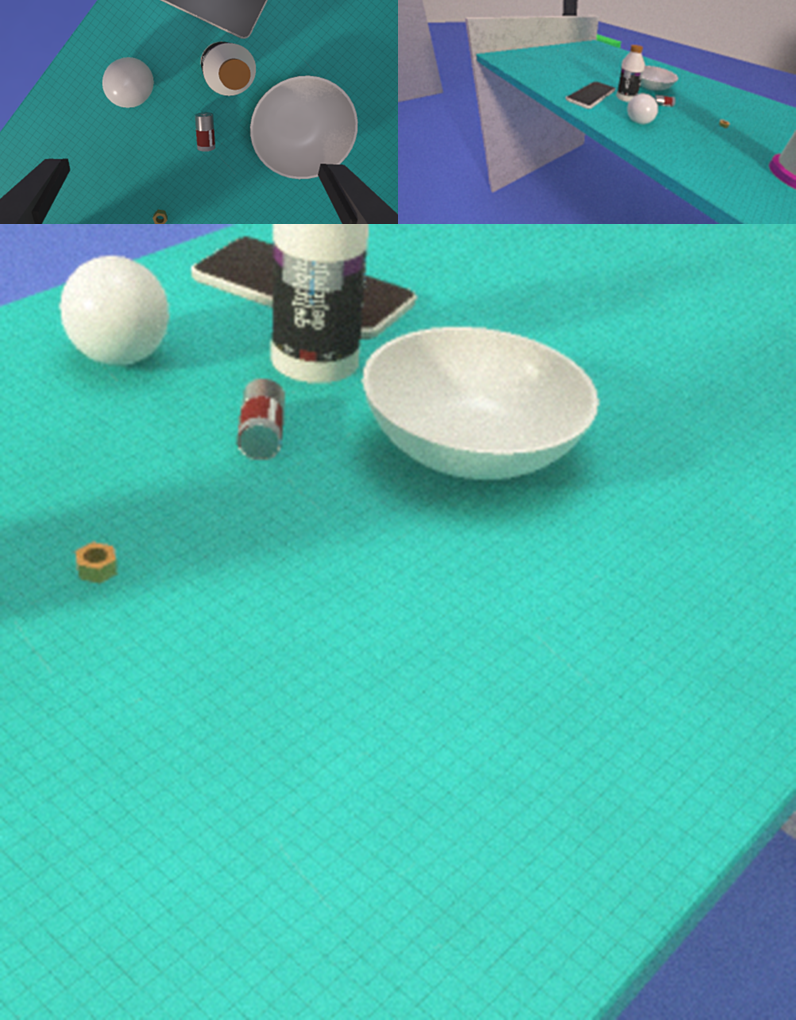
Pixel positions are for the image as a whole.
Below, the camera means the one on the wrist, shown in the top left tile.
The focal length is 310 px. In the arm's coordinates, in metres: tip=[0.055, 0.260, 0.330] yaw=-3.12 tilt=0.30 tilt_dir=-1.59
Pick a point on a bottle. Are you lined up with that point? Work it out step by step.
Bottle: at (230, 69)
Where the gripper would land: (191, 71)
Gap right in the picture ≈ 0.037 m
Gap up in the picture ≈ 0.019 m
Picture right, in the arm's axes = (cos(yaw), sin(yaw)) = (cos(-3.12), sin(-3.12)) = (-1.000, -0.022)
Picture up, in the arm's axes = (-sin(yaw), cos(yaw)) = (0.022, -1.000)
Move = gap right × picture right + gap up × picture up = 0.037 × (-1.000, -0.022) + 0.019 × (0.022, -1.000) = (-0.037, -0.020) m
Goal = tip + move = (0.055, 0.260) + (-0.037, -0.020) = (0.018, 0.240) m
Distance to move = √((-0.037)² + (-0.020)²) = 0.042 m
Lined up (within 0.02 m)? 0.042 ≥ 0.02, so no
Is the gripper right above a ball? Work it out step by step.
Ball: at (128, 82)
Where the gripper would land: (191, 71)
Gap right in the picture ≈ -0.077 m
Gap up in the picture ≈ -0.006 m
Picture right, in the arm's axes = (cos(yaw), sin(yaw)) = (cos(-3.12), sin(-3.12)) = (-1.000, -0.022)
Picture up, in the arm's axes = (-sin(yaw), cos(yaw)) = (0.022, -1.000)
Move = gap right × picture right + gap up × picture up = -0.077 × (-1.000, -0.022) + (-0.006) × (0.022, -1.000) = (0.077, 0.008) m
Goal = tip + move = (0.055, 0.260) + (0.077, 0.008) = (0.132, 0.268) m
Distance to move = √(0.077² + 0.008²) = 0.077 m
Lined up (within 0.02 m)? 0.077 ≥ 0.02, so no
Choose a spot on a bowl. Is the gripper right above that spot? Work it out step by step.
Bowl: at (303, 126)
Where the gripper would land: (191, 71)
Gap right in the picture ≈ 0.163 m
Gap up in the picture ≈ -0.079 m
Picture right, in the arm's axes = (cos(yaw), sin(yaw)) = (cos(-3.12), sin(-3.12)) = (-1.000, -0.022)
Picture up, in the arm's axes = (-sin(yaw), cos(yaw)) = (0.022, -1.000)
Move = gap right × picture right + gap up × picture up = 0.163 × (-1.000, -0.022) + (-0.079) × (0.022, -1.000) = (-0.165, 0.075) m
Goal = tip + move = (0.055, 0.260) + (-0.165, 0.075) = (-0.110, 0.335) m
Distance to move = √((-0.165)² + 0.075²) = 0.181 m
Lined up (within 0.02 m)? 0.181 ≥ 0.02, so no
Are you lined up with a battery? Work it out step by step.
Battery: at (205, 131)
Where the gripper would land: (191, 71)
Gap right in the picture ≈ 0.020 m
Gap up in the picture ≈ -0.080 m
Picture right, in the arm's axes = (cos(yaw), sin(yaw)) = (cos(-3.12), sin(-3.12)) = (-1.000, -0.022)
Picture up, in the arm's axes = (-sin(yaw), cos(yaw)) = (0.022, -1.000)
Move = gap right × picture right + gap up × picture up = 0.020 × (-1.000, -0.022) + (-0.080) × (0.022, -1.000) = (-0.022, 0.080) m
Goal = tip + move = (0.055, 0.260) + (-0.022, 0.080) = (0.033, 0.340) m
Distance to move = √((-0.022)² + 0.080²) = 0.083 m
Lined up (within 0.02 m)? 0.083 ≥ 0.02, so no
